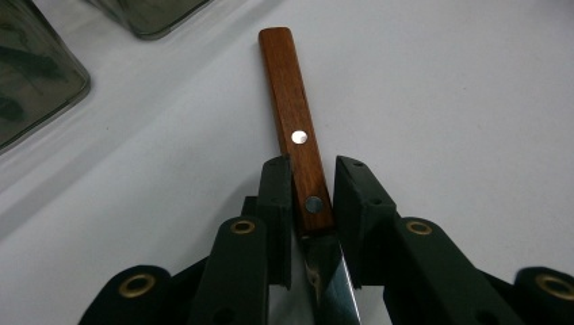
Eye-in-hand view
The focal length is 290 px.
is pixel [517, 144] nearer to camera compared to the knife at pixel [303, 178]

No.

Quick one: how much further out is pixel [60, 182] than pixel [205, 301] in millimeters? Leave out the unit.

64

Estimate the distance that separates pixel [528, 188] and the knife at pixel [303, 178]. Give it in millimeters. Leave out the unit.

95

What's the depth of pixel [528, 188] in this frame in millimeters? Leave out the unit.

116

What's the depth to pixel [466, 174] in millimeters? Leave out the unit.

118

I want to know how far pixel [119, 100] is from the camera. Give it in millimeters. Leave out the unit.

128

